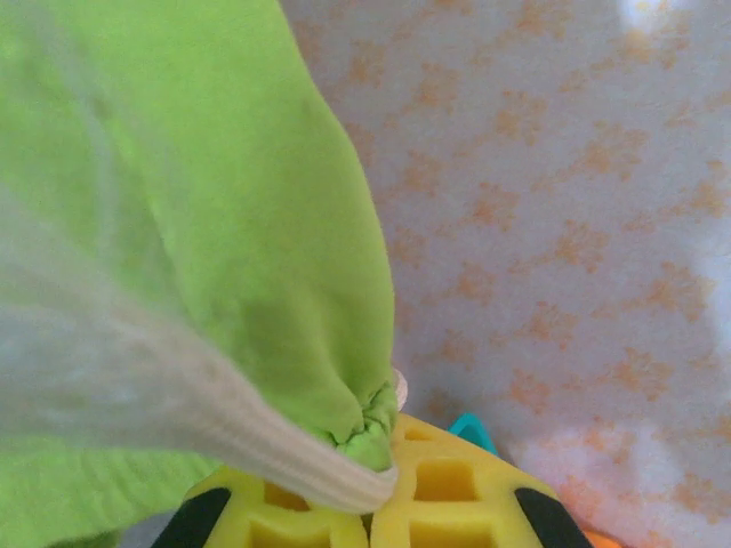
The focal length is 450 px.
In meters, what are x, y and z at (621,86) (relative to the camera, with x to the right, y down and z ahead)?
(0.219, -0.160, 0.384)

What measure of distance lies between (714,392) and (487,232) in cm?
26.1

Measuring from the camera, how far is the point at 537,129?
0.433m

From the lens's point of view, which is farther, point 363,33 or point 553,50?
point 363,33

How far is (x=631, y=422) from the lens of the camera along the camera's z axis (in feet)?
1.529

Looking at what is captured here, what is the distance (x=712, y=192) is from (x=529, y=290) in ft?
0.604

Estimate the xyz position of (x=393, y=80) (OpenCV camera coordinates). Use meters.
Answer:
(0.026, -0.214, 0.502)

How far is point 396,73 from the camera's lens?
49.7 centimetres

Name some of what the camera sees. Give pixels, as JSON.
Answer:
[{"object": "white drawstring", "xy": [206, 400]}]

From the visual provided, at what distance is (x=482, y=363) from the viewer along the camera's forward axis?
0.547 metres

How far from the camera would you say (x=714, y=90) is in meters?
0.351

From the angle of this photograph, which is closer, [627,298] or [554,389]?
[627,298]

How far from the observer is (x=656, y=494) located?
0.474 meters

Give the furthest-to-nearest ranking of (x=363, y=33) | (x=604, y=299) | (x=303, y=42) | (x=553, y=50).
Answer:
(x=303, y=42) > (x=363, y=33) > (x=604, y=299) > (x=553, y=50)

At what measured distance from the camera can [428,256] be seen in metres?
0.545

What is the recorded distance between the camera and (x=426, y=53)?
472 millimetres

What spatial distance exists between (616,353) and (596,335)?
26 mm

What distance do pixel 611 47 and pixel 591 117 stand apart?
5.8 cm
